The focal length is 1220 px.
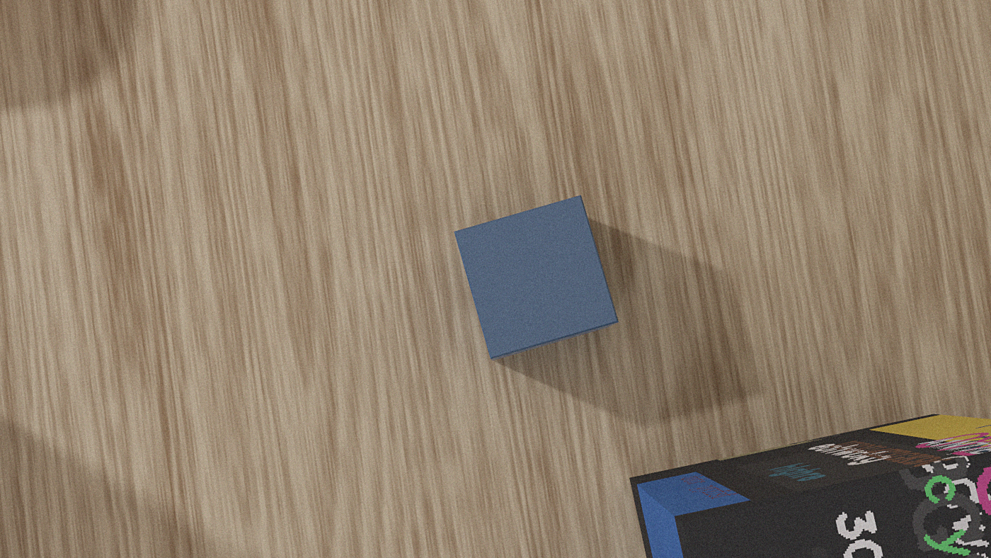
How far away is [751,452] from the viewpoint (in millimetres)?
262

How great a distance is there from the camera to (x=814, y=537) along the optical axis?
188mm

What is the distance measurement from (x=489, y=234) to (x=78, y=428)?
0.102 m

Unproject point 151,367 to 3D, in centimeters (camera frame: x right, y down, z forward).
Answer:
(-7.5, 1.9, 26.6)

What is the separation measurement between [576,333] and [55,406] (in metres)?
0.116

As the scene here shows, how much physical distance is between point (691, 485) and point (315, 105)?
11.7 cm

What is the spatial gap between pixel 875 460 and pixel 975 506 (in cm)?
2.1

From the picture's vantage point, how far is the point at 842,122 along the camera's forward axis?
0.269m

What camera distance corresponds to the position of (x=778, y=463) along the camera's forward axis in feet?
0.759

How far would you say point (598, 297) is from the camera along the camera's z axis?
0.787 feet

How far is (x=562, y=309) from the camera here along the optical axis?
0.787 feet

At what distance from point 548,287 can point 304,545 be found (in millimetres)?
79

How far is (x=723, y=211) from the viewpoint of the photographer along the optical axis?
268 mm

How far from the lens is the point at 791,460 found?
0.231 metres

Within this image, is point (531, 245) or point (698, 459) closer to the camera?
point (531, 245)

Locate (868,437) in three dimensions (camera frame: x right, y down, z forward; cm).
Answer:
(7.4, 3.2, 24.3)

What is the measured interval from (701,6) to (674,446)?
9.8 cm

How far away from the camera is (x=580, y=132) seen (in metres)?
0.269

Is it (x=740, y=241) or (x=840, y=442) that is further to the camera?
(x=740, y=241)

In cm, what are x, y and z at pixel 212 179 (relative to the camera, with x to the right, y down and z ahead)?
(-6.3, -2.2, 26.9)
